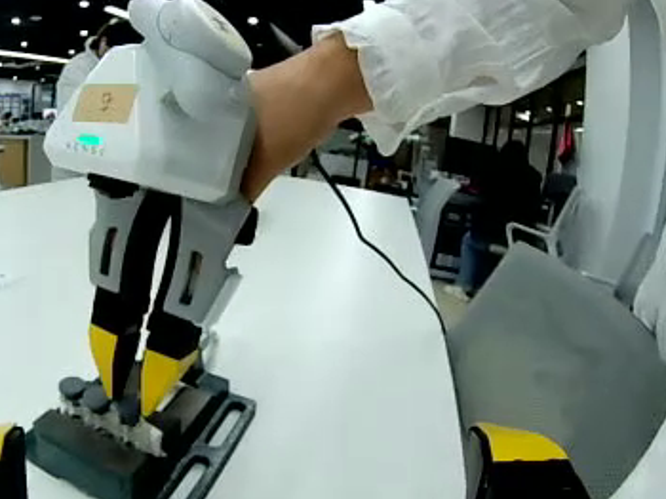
| pixel (271,35) camera depth (centimeters) | 197.7 |
| the vise @ (189,475) z-depth (centimeters) | 23.0 |
| distance from the vise @ (189,475) to the grey chair @ (558,353) (centimeters) | 34.1 |
| the grey chair @ (558,353) depth value (centimeters) | 34.2 |
| pixel (170,368) depth value (centimeters) | 18.4 |
